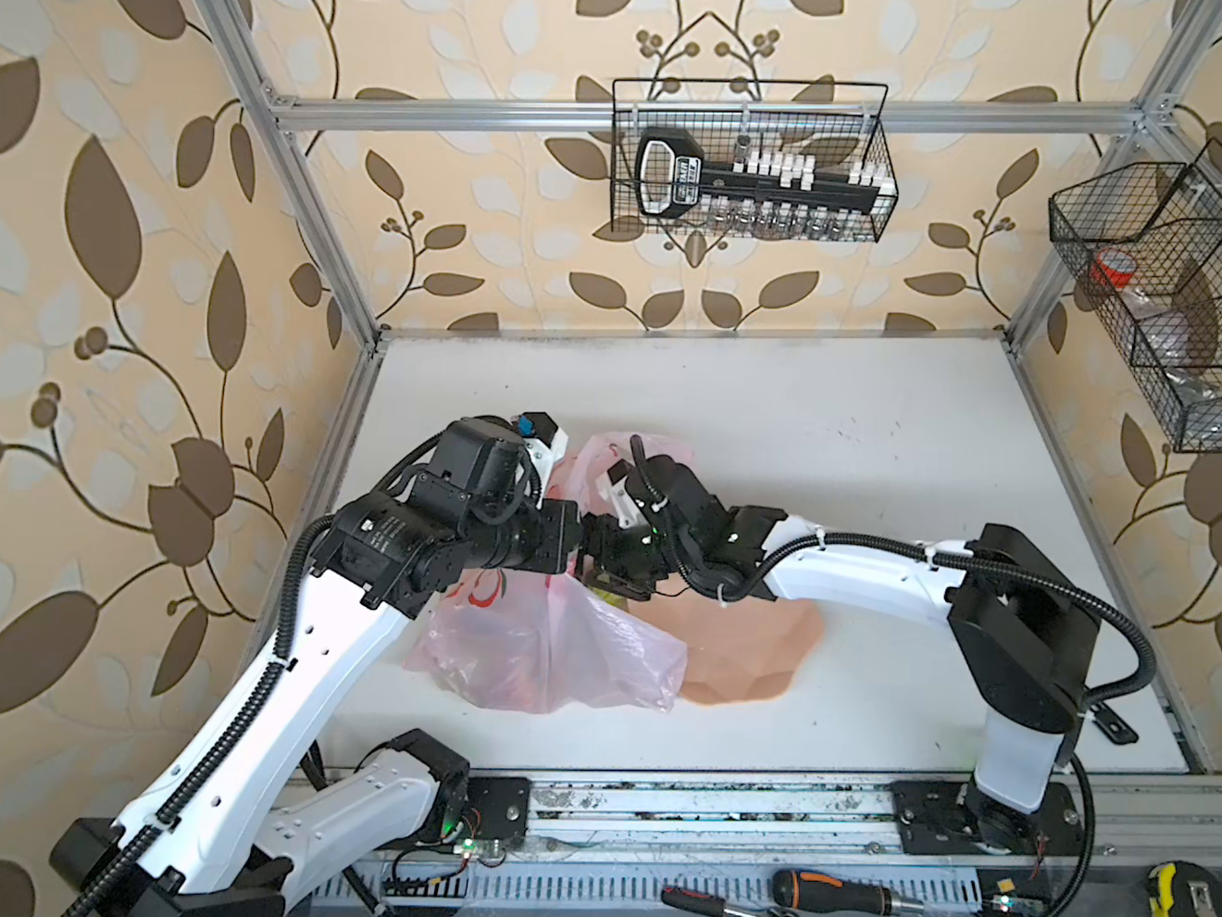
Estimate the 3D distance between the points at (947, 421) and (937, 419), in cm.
1.6
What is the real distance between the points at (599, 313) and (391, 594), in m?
0.837
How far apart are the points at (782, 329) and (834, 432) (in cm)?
23.8
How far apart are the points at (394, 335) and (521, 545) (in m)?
0.797
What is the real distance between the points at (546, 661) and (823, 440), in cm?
56.8
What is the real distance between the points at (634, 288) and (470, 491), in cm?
72.4
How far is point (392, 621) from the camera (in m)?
0.462
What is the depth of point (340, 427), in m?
1.165
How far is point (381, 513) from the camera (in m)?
0.477
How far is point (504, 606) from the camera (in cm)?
73.3
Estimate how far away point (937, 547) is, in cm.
52.2
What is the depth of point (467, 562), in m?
0.507
